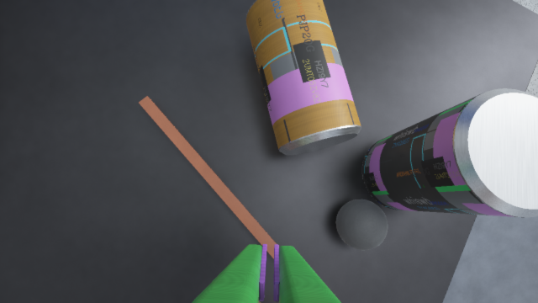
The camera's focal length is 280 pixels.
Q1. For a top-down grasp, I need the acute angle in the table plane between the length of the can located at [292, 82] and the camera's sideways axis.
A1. roughly 76 deg

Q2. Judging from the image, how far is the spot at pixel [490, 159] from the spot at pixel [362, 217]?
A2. roughly 3.7 inches

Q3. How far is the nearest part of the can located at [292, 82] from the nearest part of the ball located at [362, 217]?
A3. roughly 1.9 inches

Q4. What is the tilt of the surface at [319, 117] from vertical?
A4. roughly 79 deg

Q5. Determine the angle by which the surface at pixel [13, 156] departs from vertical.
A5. roughly 90 deg

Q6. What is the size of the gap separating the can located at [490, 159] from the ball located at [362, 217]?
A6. roughly 0.3 inches

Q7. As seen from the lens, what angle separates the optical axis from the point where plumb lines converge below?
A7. roughly 11 deg

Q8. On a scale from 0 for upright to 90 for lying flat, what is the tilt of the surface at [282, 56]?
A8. roughly 57 deg

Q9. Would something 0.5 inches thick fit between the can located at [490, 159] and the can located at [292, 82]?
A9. yes

